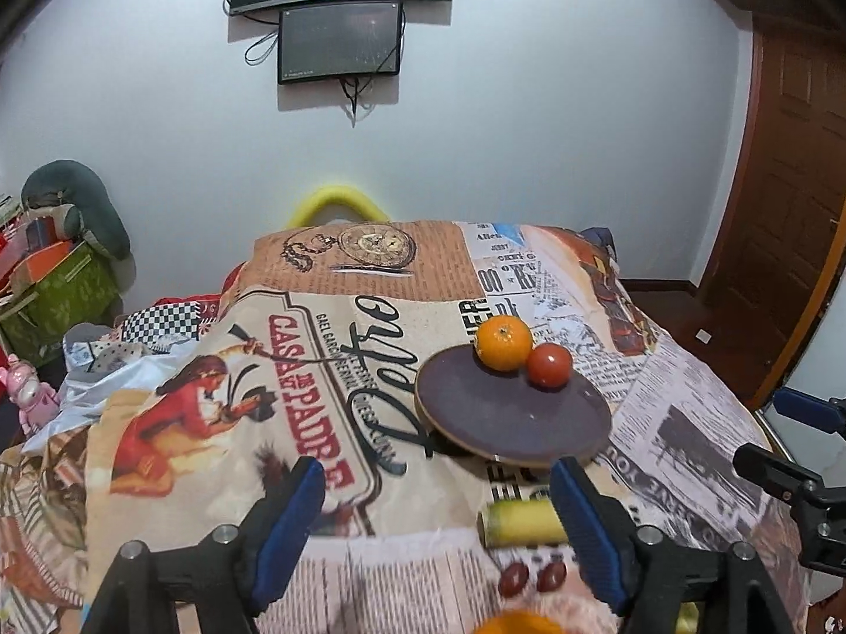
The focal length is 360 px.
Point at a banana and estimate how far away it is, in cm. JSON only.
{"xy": [520, 523], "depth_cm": 23.2}
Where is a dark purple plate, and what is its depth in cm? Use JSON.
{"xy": [509, 414], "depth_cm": 34.1}
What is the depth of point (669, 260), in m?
1.737
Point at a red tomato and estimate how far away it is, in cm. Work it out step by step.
Location: (548, 366)
Endpoints: (525, 360), (572, 373)
Span in pixels = √((572 - 525)² + (373 - 360)²) = 49 px
Physical span ≈ 5.2 cm
Depth = focal length · physical span / span in pixels = 360 · 5.2 / 49 = 38.2 cm
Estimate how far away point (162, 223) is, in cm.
98.2
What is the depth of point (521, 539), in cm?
23.2
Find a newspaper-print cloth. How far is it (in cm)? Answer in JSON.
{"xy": [298, 365], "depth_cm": 37.2}
